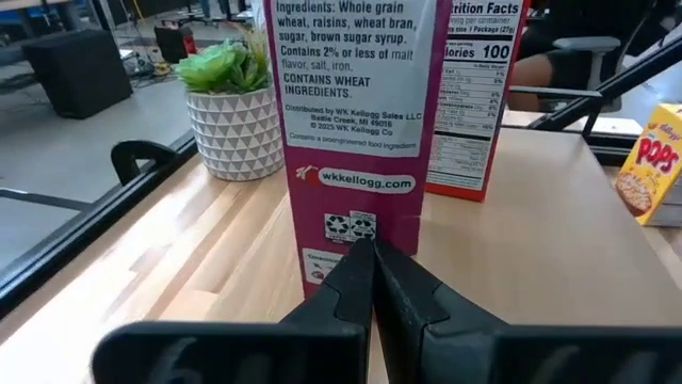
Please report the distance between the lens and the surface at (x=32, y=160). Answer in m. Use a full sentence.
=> From the lens, the surface at (x=32, y=160) is about 2.411 m away.
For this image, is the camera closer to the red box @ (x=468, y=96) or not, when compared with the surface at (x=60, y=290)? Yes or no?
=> yes
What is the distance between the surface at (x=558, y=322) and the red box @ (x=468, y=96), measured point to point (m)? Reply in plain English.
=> Straight-line distance, the surface at (x=558, y=322) to the red box @ (x=468, y=96): 0.108 m.
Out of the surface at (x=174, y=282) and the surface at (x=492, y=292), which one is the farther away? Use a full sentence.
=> From the camera's viewpoint, the farther of the surface at (x=174, y=282) and the surface at (x=492, y=292) is the surface at (x=174, y=282).
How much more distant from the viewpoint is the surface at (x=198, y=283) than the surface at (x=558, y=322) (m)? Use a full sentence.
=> Along the viewing axis, the surface at (x=198, y=283) lies beyond the surface at (x=558, y=322) by 0.211 m.
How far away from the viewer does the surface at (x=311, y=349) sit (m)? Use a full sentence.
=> From the lens, the surface at (x=311, y=349) is about 0.035 m away.
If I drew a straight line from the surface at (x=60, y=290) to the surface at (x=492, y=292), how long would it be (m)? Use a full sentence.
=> As the crow flies, the surface at (x=60, y=290) to the surface at (x=492, y=292) is 0.400 m.
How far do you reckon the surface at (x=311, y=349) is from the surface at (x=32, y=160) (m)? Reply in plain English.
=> Straight-line distance, the surface at (x=311, y=349) to the surface at (x=32, y=160): 3.240 m.
